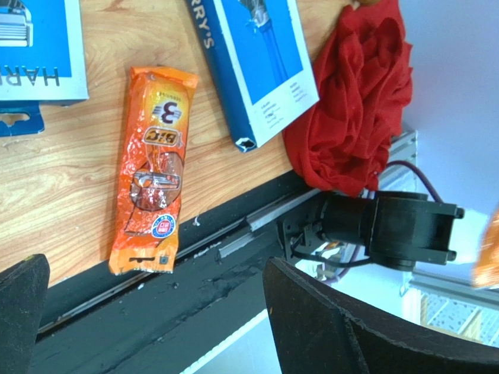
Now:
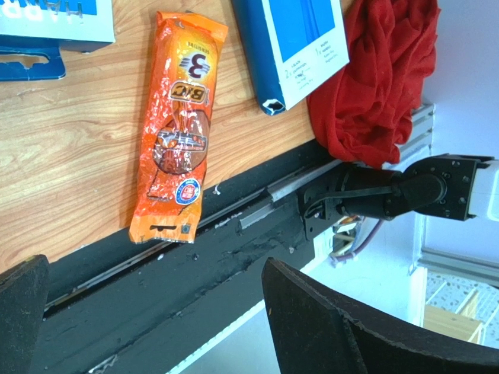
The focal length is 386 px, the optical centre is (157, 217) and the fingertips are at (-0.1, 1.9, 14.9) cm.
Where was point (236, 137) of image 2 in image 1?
[212, 173]
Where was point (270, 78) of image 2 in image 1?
[241, 119]
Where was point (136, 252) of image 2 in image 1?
[117, 282]
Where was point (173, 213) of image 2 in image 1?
[151, 245]
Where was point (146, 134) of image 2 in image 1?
[122, 176]
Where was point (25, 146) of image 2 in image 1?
[11, 191]
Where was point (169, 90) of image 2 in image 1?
[143, 135]
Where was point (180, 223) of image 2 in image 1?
[158, 255]
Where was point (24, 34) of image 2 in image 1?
[6, 98]
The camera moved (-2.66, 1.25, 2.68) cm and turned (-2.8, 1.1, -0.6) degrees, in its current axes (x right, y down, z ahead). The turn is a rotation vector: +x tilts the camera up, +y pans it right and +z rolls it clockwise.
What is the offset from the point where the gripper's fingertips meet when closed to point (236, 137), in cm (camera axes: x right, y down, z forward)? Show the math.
Same point in image 1: (212, 173)
Lens distortion: small
With the camera's turn undone = (212, 173) rotated by (2.8, -1.1, 0.6) degrees = (205, 154)
Disparity in x = 205 − 236 = -31 px
Pixels from centre = 205 − 157 = 48 px
Depth = (focal length × move right − pixels from centre × move ahead) / disparity = (386 × (-2.66) − 48 × 2.68) / (-31) = (-1026.76 − 128.64) / (-31) = -1155.4 / (-31) = 37.3 cm
Right of the camera = (x − centre x) × depth / focal length = (236 − 157) × 37.3 / 386 = 7.6 cm
Down from the camera = (y − centre y) × depth / focal length = (137 − 217) × 37.3 / 386 = -7.7 cm
From the fingertips = (right, down, depth) − fingertips = (7.6, -7.7, 37.3) − (-0.1, 1.9, 14.9) = (7.7, -9.6, 22.4) cm
Would closing now pinch that exact spot? no
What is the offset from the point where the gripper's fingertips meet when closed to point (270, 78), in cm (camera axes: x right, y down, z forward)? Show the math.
Same point in image 1: (241, 119)
Lens distortion: small
With the camera's turn undone = (241, 119) rotated by (2.8, -1.1, 0.6) degrees = (235, 100)
Disparity in x = 235 − 270 = -35 px
Pixels from centre = 235 − 157 = 78 px
Depth = (focal length × move right − pixels from centre × move ahead) / disparity = (386 × (-2.66) − 78 × 2.68) / (-35) = (-1026.76 − 209.04) / (-35) = -1235.8 / (-35) = 35.3 cm
Right of the camera = (x − centre x) × depth / focal length = (270 − 157) × 35.3 / 386 = 10.3 cm
Down from the camera = (y − centre y) × depth / focal length = (78 − 217) × 35.3 / 386 = -12.7 cm
From the fingertips = (right, down, depth) − fingertips = (10.3, -12.7, 35.3) − (-0.1, 1.9, 14.9) = (10.4, -14.6, 20.4) cm
Would closing now pinch that exact spot? no
